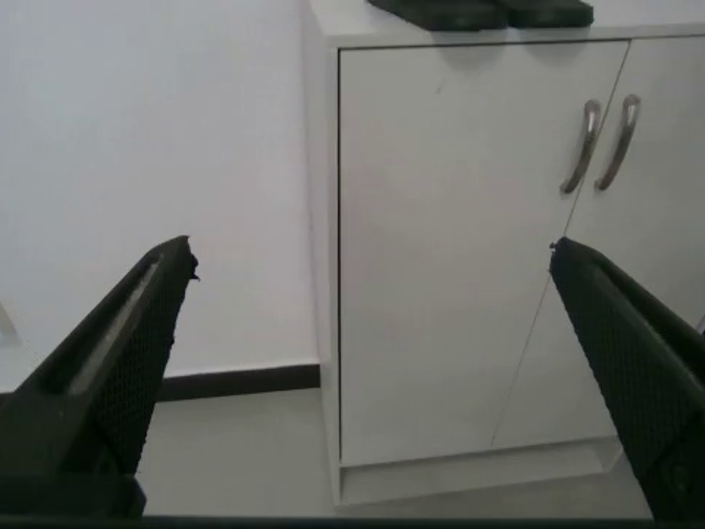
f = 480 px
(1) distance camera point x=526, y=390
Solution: 64.9 centimeters
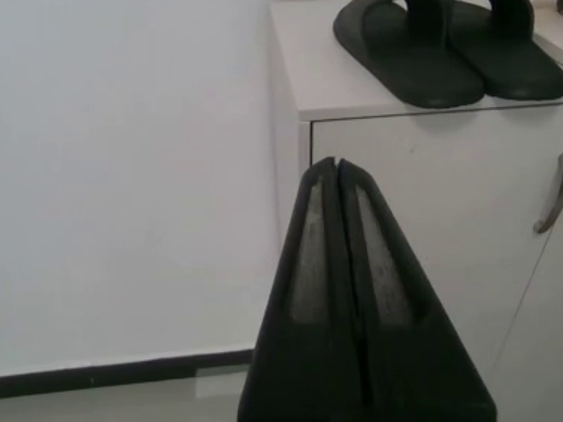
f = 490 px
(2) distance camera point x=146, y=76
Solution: 56.6 centimeters
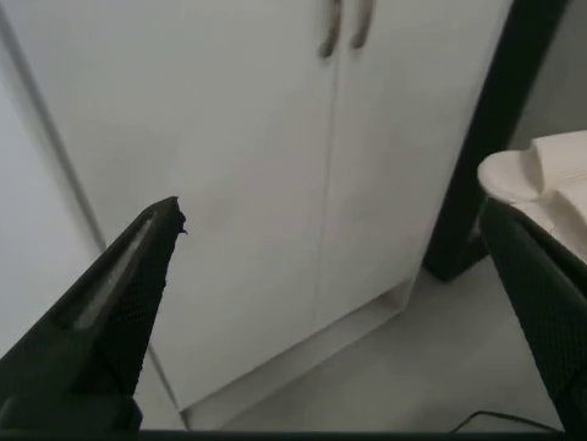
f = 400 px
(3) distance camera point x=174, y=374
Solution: 43.3 centimeters
